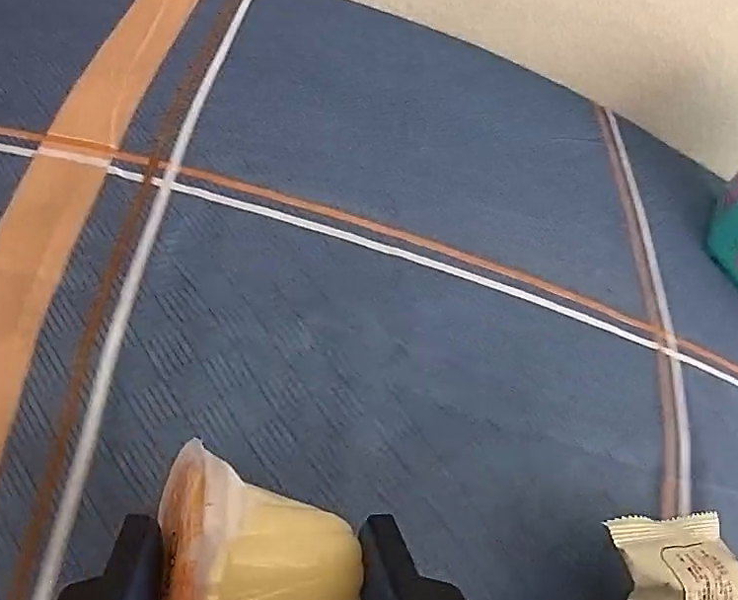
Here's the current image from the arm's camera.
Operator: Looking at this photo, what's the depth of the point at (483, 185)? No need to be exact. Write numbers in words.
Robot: two hundred thirty-four millimetres
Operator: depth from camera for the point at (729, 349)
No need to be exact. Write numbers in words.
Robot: two hundred fifty-three millimetres
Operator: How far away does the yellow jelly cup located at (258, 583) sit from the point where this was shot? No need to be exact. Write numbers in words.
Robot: eighty-six millimetres
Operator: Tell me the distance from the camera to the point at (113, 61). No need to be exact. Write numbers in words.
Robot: two hundred three millimetres
